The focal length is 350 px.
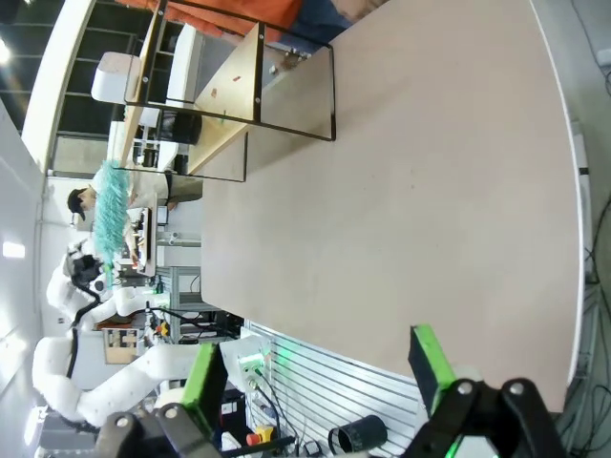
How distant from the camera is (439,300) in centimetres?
40.8

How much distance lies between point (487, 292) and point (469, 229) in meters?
0.078

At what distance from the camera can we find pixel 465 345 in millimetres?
369

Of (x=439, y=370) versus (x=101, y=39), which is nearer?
(x=439, y=370)

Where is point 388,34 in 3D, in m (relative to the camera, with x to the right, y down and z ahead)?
(0.135, -0.330, 0.487)

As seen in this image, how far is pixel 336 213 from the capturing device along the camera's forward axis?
593 millimetres

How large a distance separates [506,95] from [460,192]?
132 mm

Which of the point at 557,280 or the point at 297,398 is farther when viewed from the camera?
the point at 297,398

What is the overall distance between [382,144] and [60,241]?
638.8cm

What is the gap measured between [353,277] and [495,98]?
1.121 feet

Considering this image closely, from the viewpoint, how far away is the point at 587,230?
897 millimetres

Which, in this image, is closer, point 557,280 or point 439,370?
point 439,370

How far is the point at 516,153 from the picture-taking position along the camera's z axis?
0.322m

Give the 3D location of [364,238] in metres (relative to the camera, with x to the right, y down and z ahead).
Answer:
(0.091, 0.005, 0.530)

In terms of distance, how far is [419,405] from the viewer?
0.577m

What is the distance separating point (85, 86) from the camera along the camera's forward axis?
4.743m

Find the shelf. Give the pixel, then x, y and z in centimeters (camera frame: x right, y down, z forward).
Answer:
[230, 91], at (-14.1, -26.9, 59.3)

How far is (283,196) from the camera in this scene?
2.455 feet
